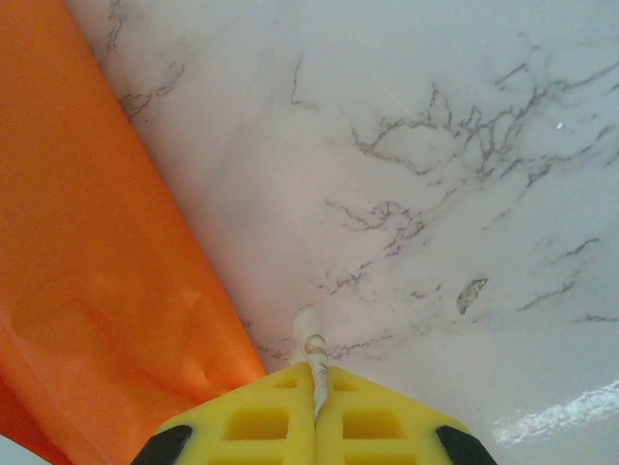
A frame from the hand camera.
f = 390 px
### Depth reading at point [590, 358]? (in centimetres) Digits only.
11.1

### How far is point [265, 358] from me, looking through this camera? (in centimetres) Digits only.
17.5

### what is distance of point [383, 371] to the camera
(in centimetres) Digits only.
14.7

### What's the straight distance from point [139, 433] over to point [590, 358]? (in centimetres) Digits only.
14.1

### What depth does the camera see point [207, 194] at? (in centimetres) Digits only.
16.6

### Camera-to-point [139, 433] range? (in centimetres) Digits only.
12.8

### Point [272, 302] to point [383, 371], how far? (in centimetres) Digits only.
5.2

